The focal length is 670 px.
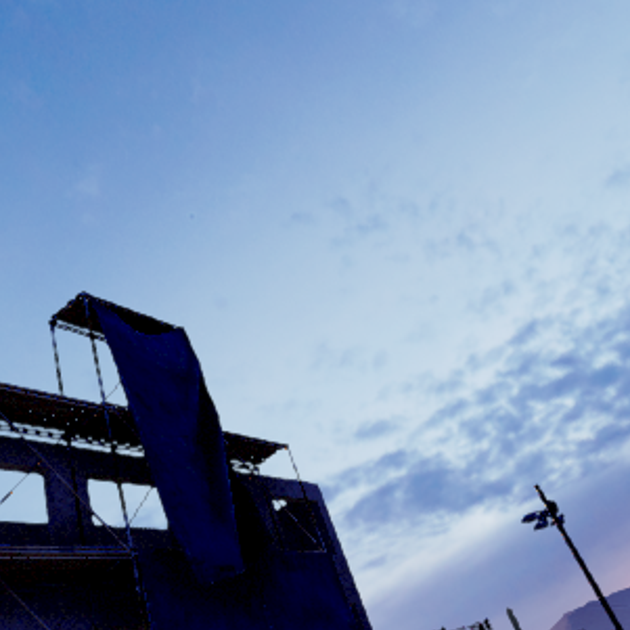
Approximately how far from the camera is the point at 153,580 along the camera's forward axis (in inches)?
643

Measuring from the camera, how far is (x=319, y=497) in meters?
27.8

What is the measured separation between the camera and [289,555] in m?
20.9

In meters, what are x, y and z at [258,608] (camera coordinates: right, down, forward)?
(-1.36, 7.50, 18.53)

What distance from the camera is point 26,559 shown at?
48.5ft

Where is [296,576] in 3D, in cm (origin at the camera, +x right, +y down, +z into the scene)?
(-42, 746, 2051)

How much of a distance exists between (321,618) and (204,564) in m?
5.03

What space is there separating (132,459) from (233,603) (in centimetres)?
536

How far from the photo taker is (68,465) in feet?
61.6

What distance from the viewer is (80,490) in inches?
733

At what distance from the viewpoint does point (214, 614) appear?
17155 mm

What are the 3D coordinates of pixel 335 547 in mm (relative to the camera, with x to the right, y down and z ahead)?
(955, 8636, 26545)

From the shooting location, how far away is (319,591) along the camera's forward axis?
20.9 metres

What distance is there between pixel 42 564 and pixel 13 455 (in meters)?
3.46

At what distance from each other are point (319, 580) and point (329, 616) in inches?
41.1

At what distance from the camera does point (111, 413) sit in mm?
19123

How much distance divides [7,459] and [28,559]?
344cm
